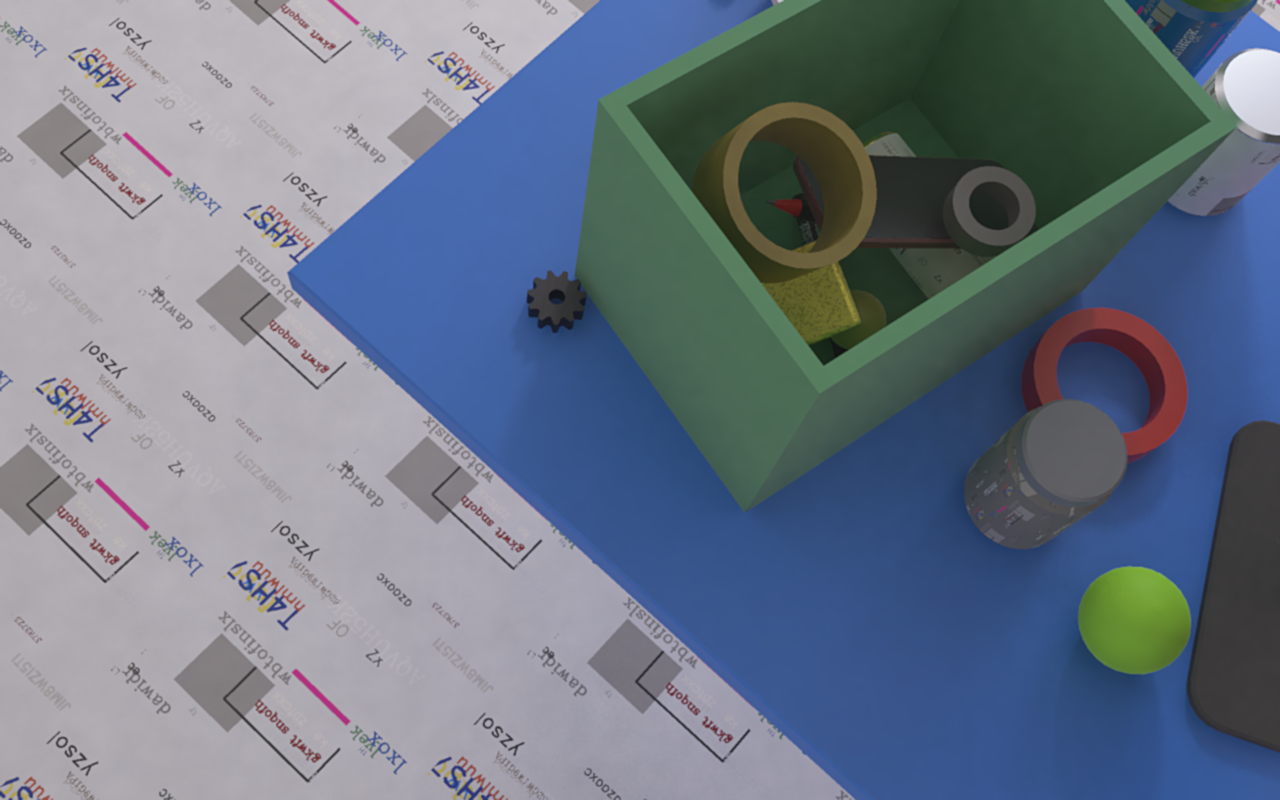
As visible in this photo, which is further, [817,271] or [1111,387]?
[1111,387]

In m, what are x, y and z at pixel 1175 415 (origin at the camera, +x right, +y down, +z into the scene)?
(0.359, 0.010, 0.942)

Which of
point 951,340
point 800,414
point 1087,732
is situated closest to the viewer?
point 800,414

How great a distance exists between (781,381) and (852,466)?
0.208m

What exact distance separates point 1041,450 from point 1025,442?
1.0 centimetres

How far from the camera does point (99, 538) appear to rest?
1.493 metres

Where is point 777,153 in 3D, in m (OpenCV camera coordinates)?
(0.094, -0.169, 0.963)

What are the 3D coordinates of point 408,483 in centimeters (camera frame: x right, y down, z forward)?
(-25.5, 9.2, 154.9)

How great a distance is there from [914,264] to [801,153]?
16.3cm

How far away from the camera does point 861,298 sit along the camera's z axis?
917mm

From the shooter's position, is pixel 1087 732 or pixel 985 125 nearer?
pixel 1087 732

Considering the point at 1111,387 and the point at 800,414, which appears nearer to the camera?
the point at 800,414

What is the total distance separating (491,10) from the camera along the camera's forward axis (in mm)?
1775

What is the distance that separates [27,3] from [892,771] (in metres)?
1.427

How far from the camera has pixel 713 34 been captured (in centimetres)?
104.0

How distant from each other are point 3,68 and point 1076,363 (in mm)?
1326

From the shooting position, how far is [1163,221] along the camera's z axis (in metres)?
1.023

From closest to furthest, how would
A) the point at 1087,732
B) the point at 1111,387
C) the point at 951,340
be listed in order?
the point at 951,340 → the point at 1087,732 → the point at 1111,387

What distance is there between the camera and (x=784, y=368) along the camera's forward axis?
729mm

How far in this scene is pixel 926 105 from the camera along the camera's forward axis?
1021 millimetres

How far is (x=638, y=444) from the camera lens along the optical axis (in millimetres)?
921

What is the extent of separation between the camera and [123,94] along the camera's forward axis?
168.0cm

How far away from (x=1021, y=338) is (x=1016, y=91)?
0.170 meters
